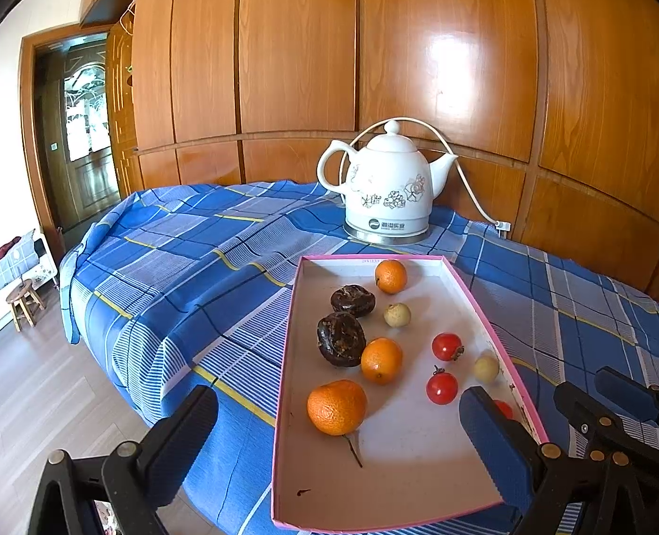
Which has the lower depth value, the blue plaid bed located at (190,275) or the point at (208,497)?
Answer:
The point at (208,497).
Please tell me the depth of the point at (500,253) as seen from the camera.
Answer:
44.0 cm.
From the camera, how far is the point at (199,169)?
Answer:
92.8 cm.
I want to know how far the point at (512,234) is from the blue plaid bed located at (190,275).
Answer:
60.4 cm.
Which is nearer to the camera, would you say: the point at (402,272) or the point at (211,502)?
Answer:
The point at (211,502).
